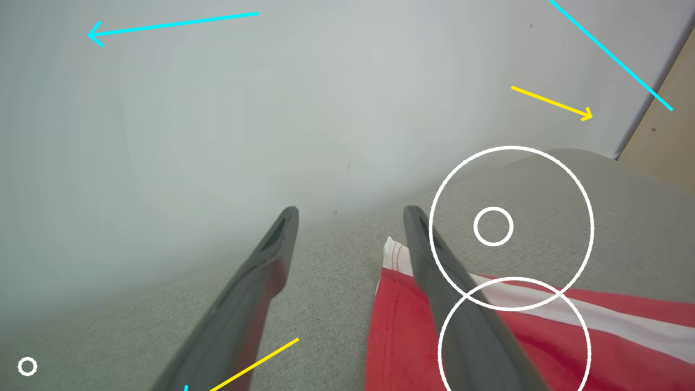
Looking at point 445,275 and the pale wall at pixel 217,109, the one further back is the pale wall at pixel 217,109.
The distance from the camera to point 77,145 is 27 centimetres.
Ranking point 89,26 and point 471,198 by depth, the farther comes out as point 471,198.
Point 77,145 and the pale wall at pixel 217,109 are 15 centimetres apart.
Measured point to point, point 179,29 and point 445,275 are 35 centimetres apart.
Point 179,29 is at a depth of 26 centimetres.
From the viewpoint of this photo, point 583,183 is 43 centimetres away.
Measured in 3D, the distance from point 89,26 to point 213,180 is 20 centimetres.
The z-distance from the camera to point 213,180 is 36 centimetres.
